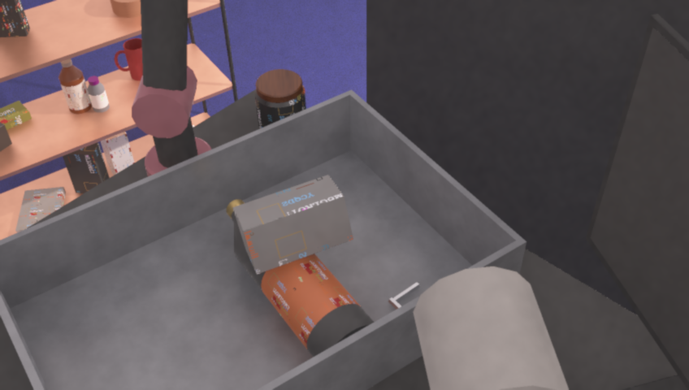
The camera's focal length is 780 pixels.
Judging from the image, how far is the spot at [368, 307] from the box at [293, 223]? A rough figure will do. Best guess: 0.18 meters.
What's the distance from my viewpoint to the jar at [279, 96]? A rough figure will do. Looks like 1.26 meters.
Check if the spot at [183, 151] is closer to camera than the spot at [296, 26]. Yes
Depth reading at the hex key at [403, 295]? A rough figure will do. It's 1.10 meters away.
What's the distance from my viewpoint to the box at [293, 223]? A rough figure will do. Maybe 1.00 meters.
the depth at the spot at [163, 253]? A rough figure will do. That's 1.17 meters.
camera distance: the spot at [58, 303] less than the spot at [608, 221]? No
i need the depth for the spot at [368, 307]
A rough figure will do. About 1.09 meters.
